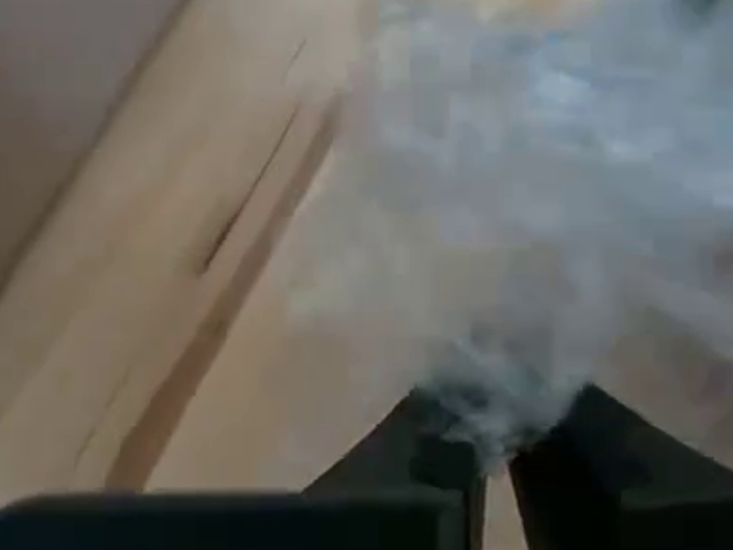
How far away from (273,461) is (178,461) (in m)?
0.024

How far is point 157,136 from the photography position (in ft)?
0.789

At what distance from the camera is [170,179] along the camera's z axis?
0.741 ft

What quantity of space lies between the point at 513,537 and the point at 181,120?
19.1 centimetres

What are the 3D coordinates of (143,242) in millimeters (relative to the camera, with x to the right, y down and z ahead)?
(-70, -10, 207)

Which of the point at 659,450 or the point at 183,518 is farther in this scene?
the point at 659,450

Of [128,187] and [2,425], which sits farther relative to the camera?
[128,187]

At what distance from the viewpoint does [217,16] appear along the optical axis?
0.294 m

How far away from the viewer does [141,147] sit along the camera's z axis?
23.6 centimetres

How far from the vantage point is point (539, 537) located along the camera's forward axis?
80 mm

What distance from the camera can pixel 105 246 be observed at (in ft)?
0.676

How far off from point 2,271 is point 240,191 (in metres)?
0.074

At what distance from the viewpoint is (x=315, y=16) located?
0.978 ft

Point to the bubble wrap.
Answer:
[690, 195]

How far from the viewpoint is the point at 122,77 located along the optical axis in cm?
24.5

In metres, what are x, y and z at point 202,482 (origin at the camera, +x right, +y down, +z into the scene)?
(-0.039, 0.051, 0.157)

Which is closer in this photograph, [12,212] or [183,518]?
[183,518]
